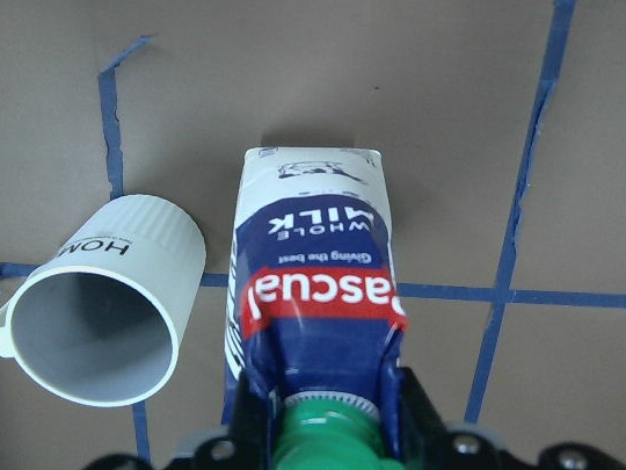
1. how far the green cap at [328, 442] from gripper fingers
2.6 centimeters
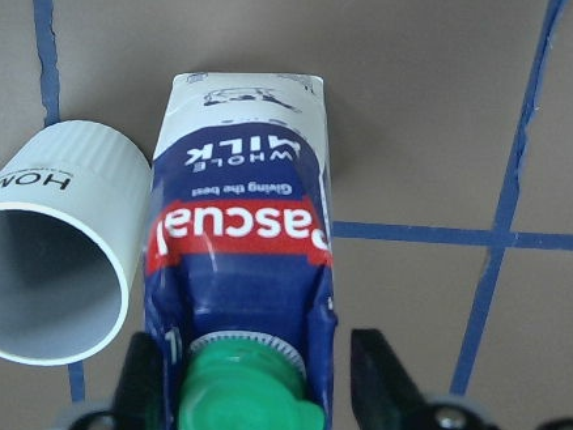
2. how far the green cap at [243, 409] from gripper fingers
2.6 centimeters
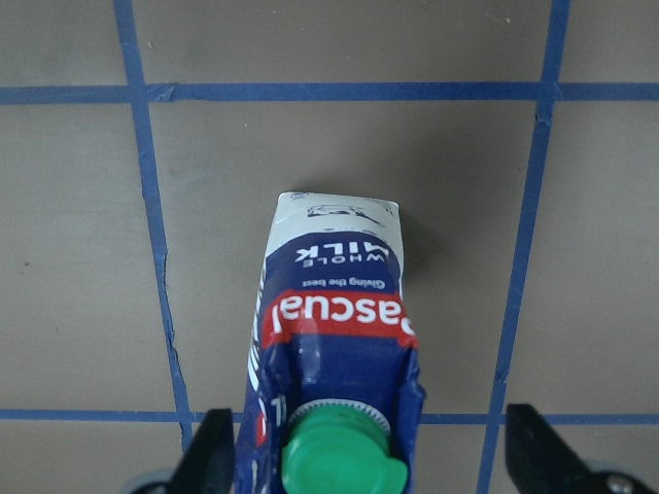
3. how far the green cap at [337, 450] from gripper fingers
3.2 centimeters
